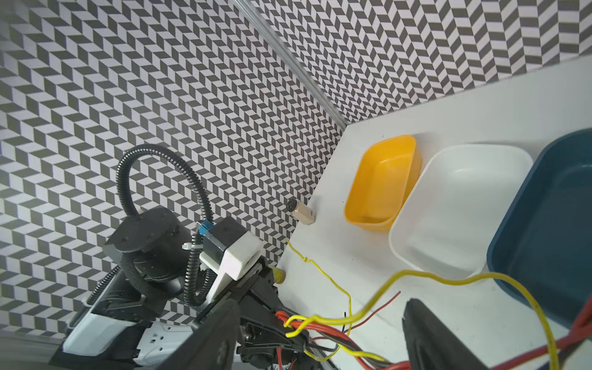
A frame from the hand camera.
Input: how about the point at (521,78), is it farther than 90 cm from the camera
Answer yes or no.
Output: no
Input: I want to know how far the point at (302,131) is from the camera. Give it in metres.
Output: Maybe 0.878 m.
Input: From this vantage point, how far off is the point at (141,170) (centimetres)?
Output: It's roughly 58.5 cm from the lens.
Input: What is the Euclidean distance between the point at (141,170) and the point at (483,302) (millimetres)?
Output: It comes to 829 mm.
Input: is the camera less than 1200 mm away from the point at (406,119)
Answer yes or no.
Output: yes
